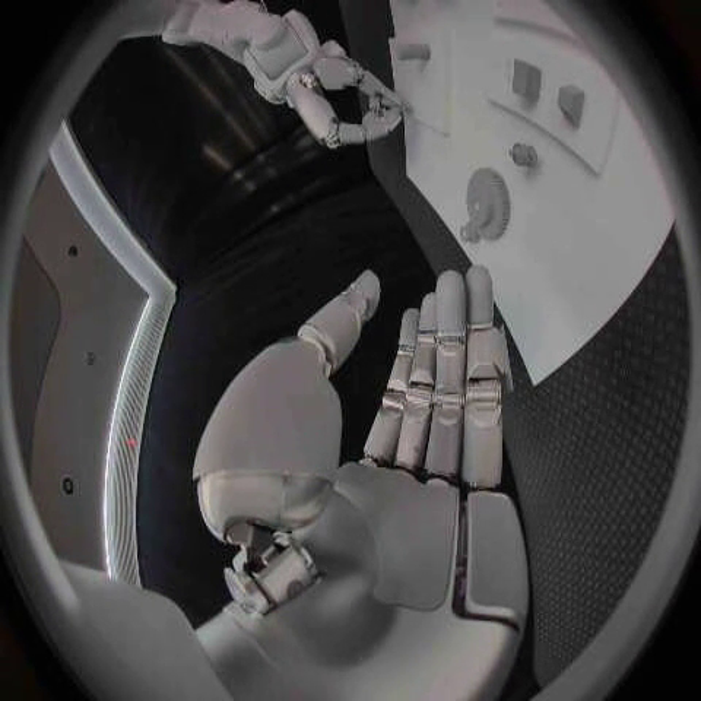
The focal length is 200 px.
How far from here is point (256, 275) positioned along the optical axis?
1.087 meters

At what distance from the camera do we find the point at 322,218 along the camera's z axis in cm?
115.6

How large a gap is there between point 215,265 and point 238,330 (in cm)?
77.2

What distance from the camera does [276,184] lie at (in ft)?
3.416

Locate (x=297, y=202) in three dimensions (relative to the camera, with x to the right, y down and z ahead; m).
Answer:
(-0.380, -0.810, 1.177)

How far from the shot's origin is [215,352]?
2.951ft

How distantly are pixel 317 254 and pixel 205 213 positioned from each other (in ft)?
2.923

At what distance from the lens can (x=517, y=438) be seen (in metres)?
0.209

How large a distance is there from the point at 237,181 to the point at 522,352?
4.799 ft

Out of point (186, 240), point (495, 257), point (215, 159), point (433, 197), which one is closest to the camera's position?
point (495, 257)

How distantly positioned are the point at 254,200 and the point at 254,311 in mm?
656

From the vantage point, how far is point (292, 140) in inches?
33.83

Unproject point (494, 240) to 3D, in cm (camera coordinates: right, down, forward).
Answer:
(15.7, -9.9, 17.5)

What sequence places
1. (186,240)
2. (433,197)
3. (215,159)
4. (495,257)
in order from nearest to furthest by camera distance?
(495,257) < (433,197) < (215,159) < (186,240)

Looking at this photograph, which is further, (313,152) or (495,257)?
(313,152)

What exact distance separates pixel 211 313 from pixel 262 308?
1.448ft

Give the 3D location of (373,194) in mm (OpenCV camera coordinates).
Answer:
(126, -798, 1117)

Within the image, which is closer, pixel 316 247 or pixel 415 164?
pixel 415 164

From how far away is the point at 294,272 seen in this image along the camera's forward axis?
3.320 feet

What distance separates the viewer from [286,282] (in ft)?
3.254

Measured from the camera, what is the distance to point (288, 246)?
1.120 meters

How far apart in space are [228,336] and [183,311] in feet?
2.346
